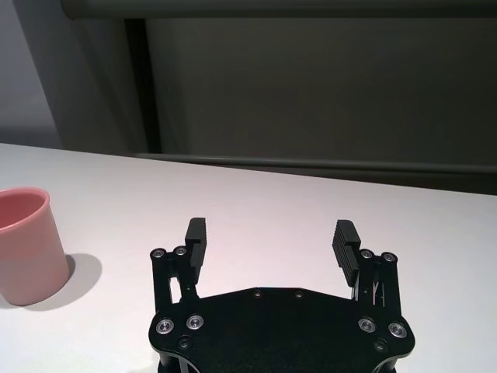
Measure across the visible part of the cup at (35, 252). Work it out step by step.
Actual size ≈ 9.8 cm
Endpoints: (35, 188), (35, 303)
Size in pixels = 303 - 188 = 115 px
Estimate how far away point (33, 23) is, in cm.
53.2
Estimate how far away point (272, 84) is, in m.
0.855
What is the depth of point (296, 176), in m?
0.453
